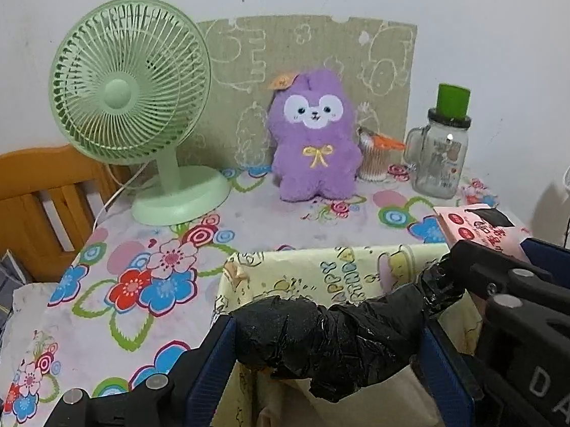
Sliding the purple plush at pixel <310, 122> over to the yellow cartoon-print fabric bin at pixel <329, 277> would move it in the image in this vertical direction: down.
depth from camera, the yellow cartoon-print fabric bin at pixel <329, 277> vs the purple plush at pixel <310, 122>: closer
